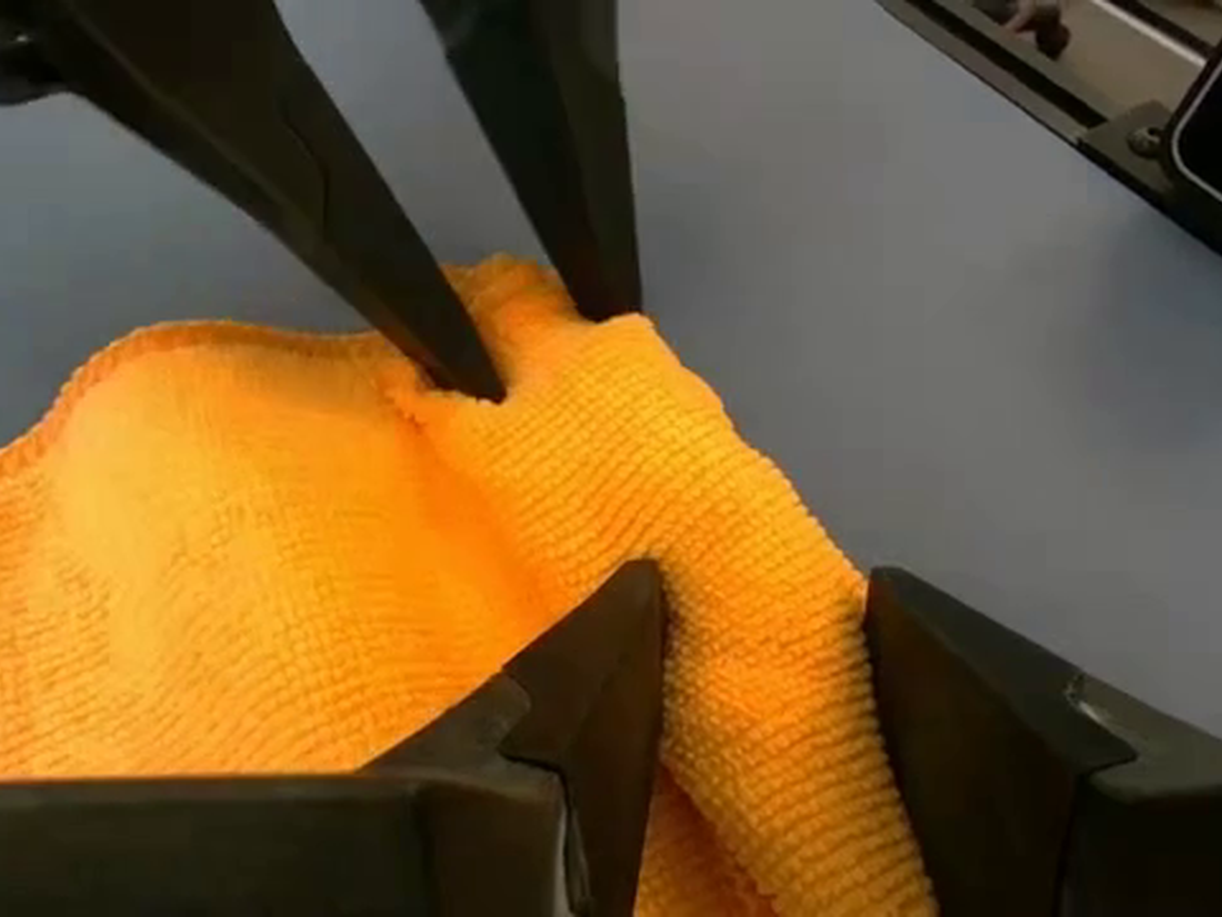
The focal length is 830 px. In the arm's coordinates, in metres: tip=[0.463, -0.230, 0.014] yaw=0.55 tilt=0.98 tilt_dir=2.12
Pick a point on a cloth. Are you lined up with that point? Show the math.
Cloth: at (207, 587)
Going straight down, the gripper lands at: (762, 614)
Gap right in the picture: about -0.081 m
Gap up in the picture: about 0.007 m
Picture right, in the arm's axes = (cos(yaw), sin(yaw)) = (cos(0.55), sin(0.55)) = (0.853, 0.523)
Picture up, in the arm's axes = (-sin(yaw), cos(yaw)) = (-0.523, 0.853)
Move = gap right * picture right + gap up * picture up = -0.081 * (0.853, 0.523) + 0.007 * (-0.523, 0.853) = (-0.073, -0.036) m
Target = tip + move = (0.463, -0.230) + (-0.073, -0.036) = (0.390, -0.266) m
Length of the move = sqrt((-0.073)^2 + (-0.036)^2) = 0.081 m
Lined up (within 0.02 m)? 0.081 >= 0.02, so no
